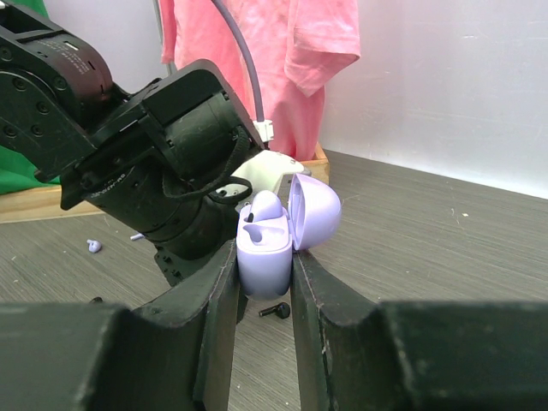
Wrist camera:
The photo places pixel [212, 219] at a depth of 10.5 in.
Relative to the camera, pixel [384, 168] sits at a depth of 24.4 in.
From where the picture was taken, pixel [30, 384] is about 1.2 in away.
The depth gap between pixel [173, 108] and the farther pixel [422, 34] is 13.3 in.
